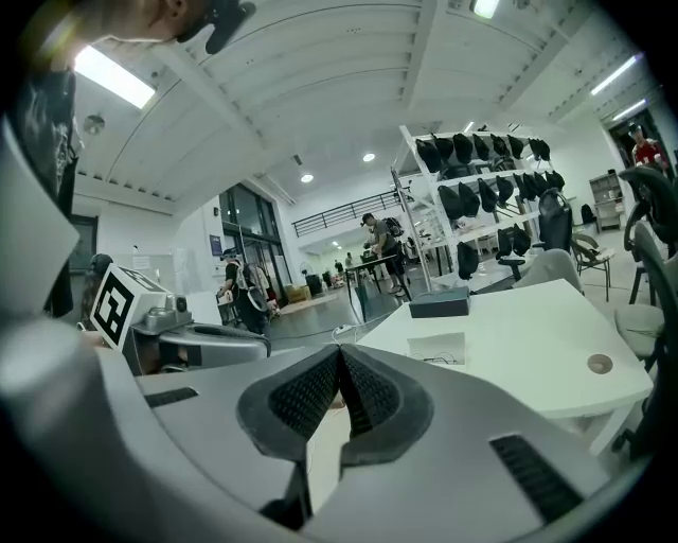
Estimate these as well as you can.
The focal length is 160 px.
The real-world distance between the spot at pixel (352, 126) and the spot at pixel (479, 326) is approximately 8 ft.
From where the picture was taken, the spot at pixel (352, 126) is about 5 ft away.
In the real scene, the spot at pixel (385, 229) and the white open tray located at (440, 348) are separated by 9 ft, point to point.
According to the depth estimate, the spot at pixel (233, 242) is 13 ft from the camera.
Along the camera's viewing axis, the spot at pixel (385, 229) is 9 ft out.
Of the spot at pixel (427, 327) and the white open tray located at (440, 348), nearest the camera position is the white open tray located at (440, 348).
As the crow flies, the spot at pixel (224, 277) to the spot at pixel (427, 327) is 12 ft.
